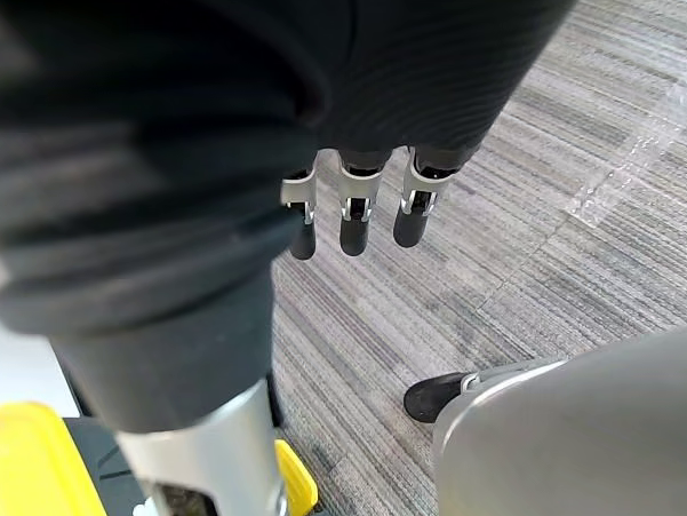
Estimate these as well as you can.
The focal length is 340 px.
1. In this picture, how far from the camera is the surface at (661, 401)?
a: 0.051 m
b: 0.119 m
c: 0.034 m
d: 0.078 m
d: 0.078 m
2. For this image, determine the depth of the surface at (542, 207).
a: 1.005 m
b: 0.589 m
b: 0.589 m
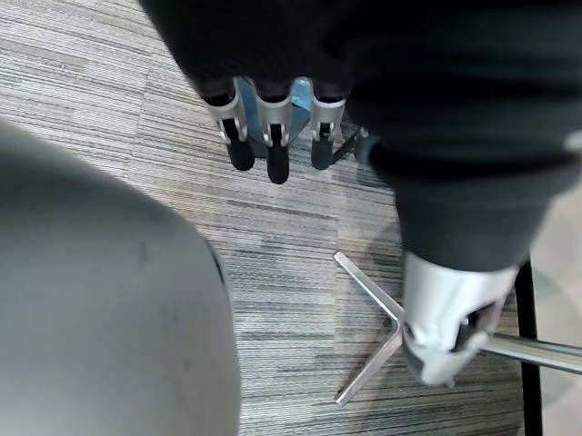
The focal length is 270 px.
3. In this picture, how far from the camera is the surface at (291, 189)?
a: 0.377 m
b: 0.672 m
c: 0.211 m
b: 0.672 m
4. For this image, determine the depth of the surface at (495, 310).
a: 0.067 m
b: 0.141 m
a: 0.067 m
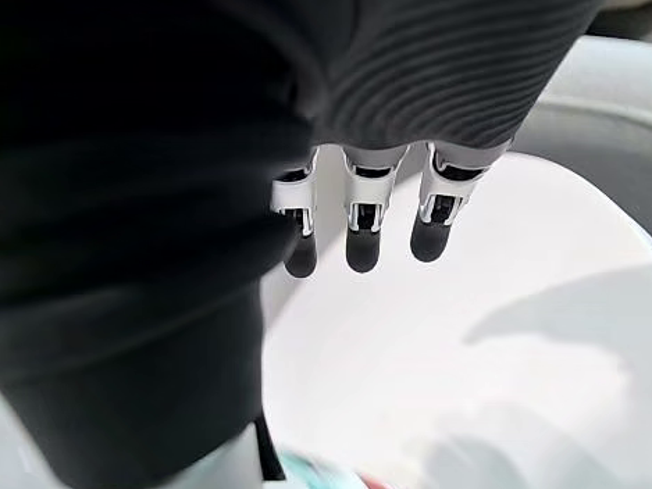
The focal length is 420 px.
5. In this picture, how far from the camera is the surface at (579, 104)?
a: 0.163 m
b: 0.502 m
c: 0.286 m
c: 0.286 m
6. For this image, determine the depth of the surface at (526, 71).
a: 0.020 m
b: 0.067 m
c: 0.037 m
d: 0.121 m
b: 0.067 m
